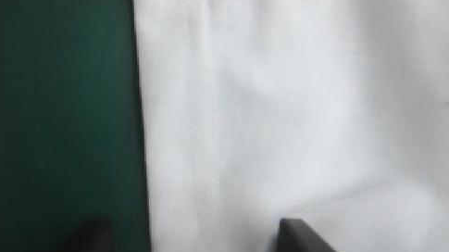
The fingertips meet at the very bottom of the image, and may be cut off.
Could you work out how far sideways the hand has to go to line up with the fabric at (318,65)? No need to be exact.
=> Just about 3 cm to the right.
Along the gripper's forward direction, how far do the fingertips have left to the fabric at (318,65)? No need to be exact.
=> 3 cm ahead.
